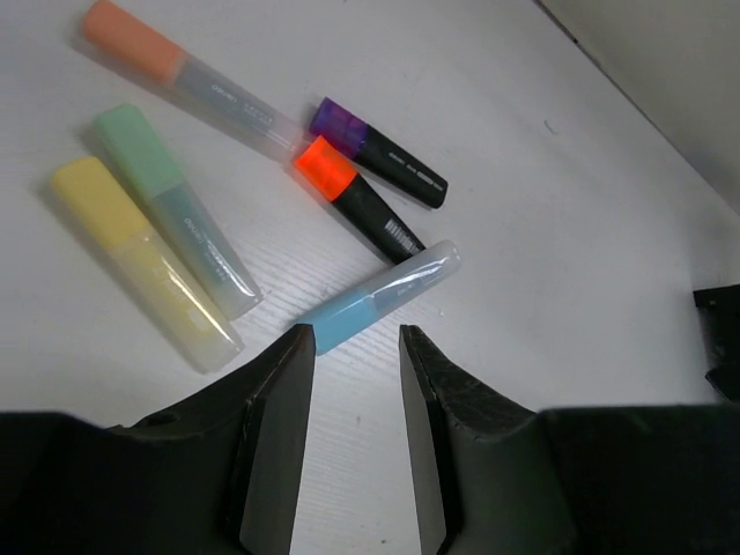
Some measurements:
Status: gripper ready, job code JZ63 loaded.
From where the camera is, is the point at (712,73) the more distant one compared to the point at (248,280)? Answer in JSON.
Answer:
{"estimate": true}
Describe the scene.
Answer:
Several capped markers in different colours lie scattered on a pale, whitish surface. Two dark gripper fingers reach in from the bottom edge, and part of a black object shows at the right.
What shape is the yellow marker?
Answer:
It is a long, slim shape with rounded ends.
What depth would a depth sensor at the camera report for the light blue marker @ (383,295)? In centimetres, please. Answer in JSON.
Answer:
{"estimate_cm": 26.8}
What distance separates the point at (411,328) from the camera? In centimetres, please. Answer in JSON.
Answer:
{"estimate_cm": 13.7}
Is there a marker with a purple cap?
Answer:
Yes, there is a marker with a purple cap.
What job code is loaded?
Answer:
The loaded job code is JZ63.
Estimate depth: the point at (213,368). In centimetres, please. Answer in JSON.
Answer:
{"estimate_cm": 22.8}
